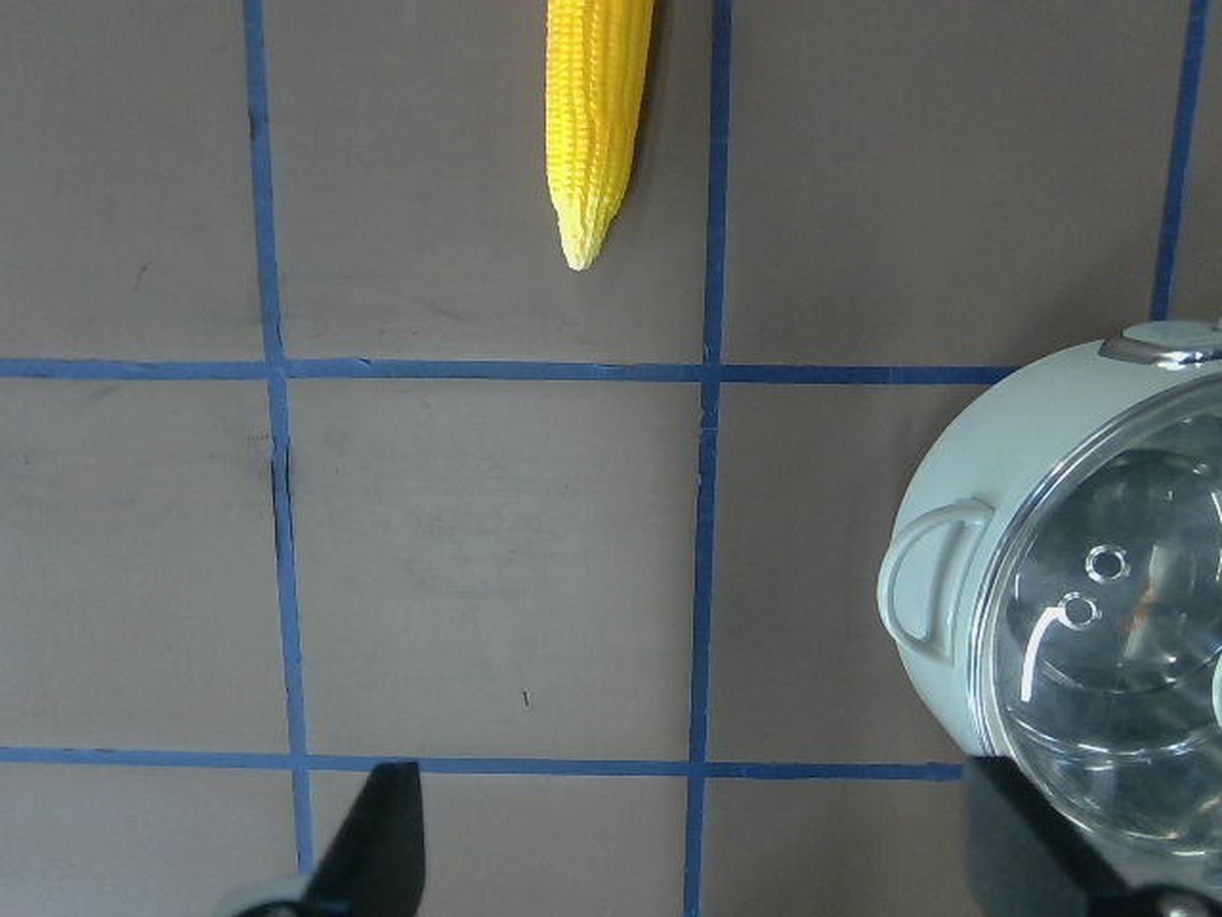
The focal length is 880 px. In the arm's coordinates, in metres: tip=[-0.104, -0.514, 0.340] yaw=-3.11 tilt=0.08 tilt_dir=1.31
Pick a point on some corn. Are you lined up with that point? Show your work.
Corn: pixel (596, 37)
Going straight down, the gripper lands at: (652, 453)
Gap right in the image ≈ -0.027 m
Gap up in the image ≈ 0.205 m
Image right, in the arm's axes = (cos(yaw), sin(yaw)) = (cos(-3.11), sin(-3.11)) = (-1.000, -0.032)
Image up, in the arm's axes = (-sin(yaw), cos(yaw)) = (0.032, -1.000)
Move = gap right * image right + gap up * image up = -0.027 * (-1.000, -0.032) + 0.205 * (0.032, -1.000) = (0.034, -0.204) m
Target = tip + move = (-0.104, -0.514) + (0.034, -0.204) = (-0.070, -0.718) m
Length of the move = sqrt(0.034^2 + (-0.204)^2) = 0.207 m
Lined up (within 0.02 m)? 0.207 >= 0.02, so no
